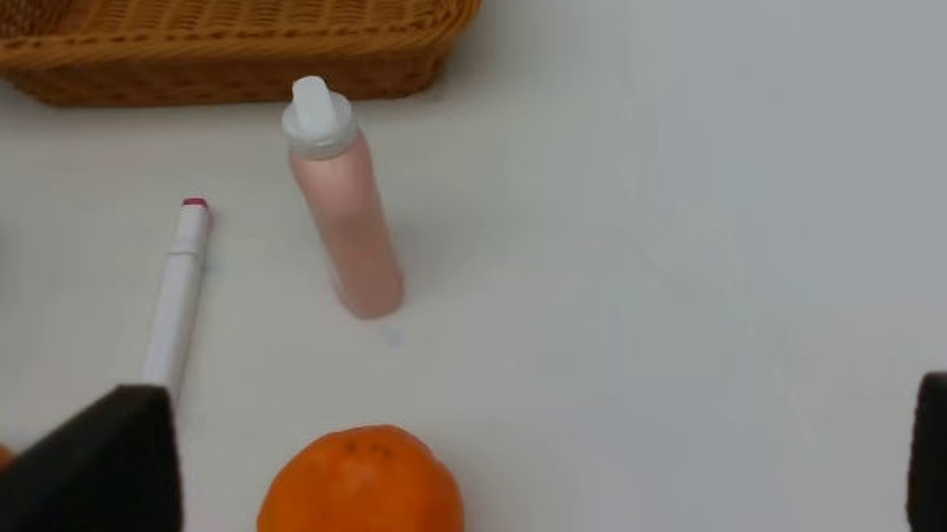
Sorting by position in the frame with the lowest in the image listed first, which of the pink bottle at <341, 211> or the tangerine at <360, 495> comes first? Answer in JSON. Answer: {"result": "the tangerine"}
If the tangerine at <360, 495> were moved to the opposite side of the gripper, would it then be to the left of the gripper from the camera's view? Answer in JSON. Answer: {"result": "no"}
